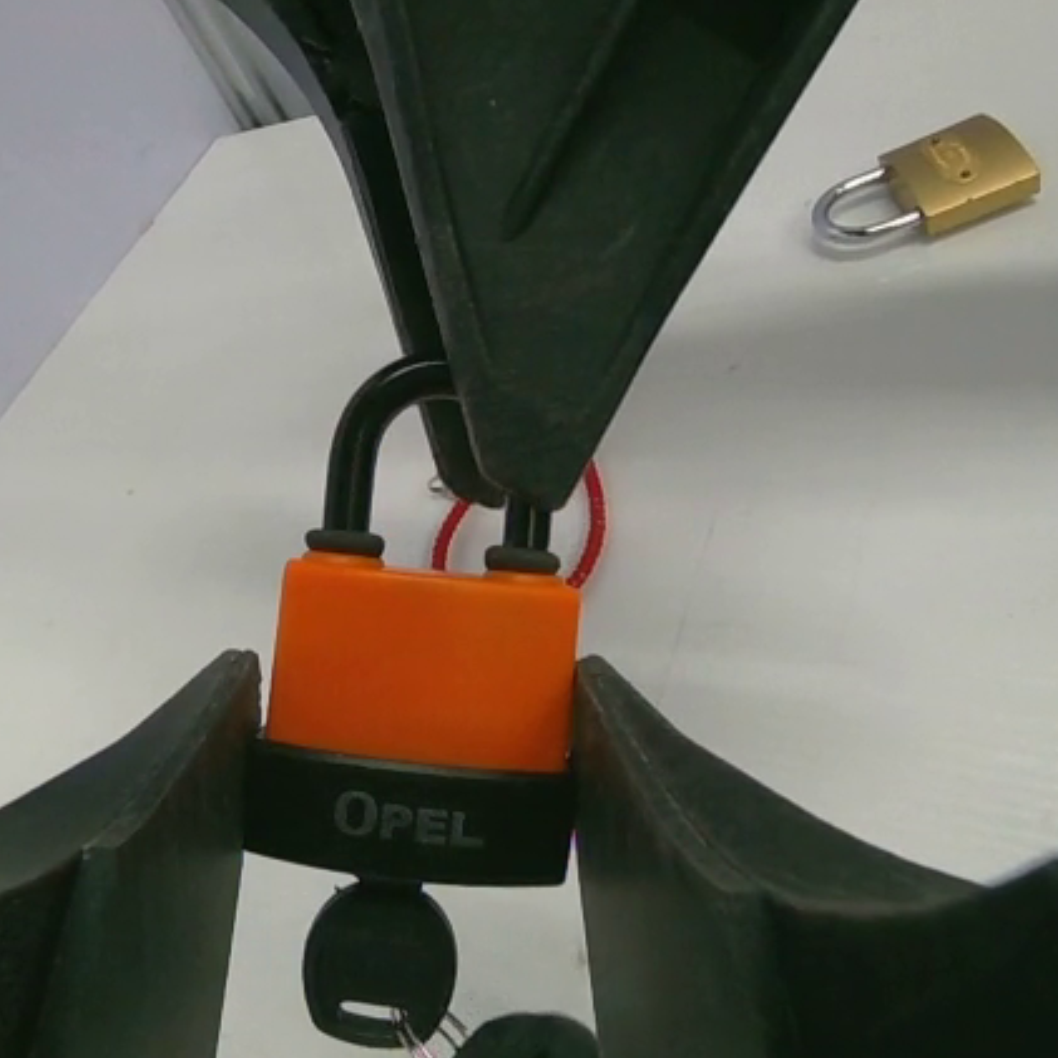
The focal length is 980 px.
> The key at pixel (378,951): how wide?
2.1 cm
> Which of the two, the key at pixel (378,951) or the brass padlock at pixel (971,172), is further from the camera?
the brass padlock
